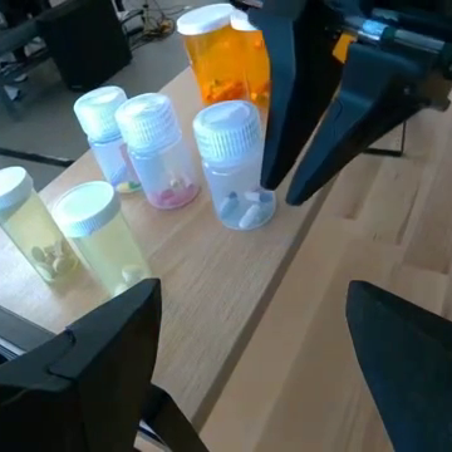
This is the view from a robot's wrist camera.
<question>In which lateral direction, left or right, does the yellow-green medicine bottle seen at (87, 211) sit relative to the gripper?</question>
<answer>left</answer>
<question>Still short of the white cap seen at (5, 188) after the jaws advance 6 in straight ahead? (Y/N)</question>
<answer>N</answer>
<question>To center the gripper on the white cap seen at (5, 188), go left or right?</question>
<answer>left</answer>
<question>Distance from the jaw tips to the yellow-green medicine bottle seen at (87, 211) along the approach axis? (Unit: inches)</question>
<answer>2.2 in</answer>
